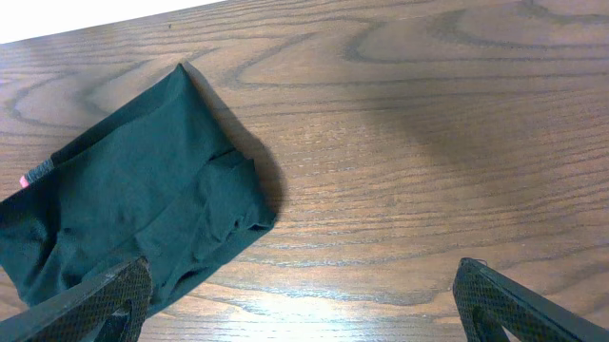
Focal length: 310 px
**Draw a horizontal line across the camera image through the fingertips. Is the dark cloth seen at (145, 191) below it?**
no

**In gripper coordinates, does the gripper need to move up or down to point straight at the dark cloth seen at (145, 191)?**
down

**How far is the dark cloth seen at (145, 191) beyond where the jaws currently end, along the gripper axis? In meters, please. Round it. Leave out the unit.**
0.21

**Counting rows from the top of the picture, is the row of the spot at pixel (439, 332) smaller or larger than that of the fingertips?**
larger

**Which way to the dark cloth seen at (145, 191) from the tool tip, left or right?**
left

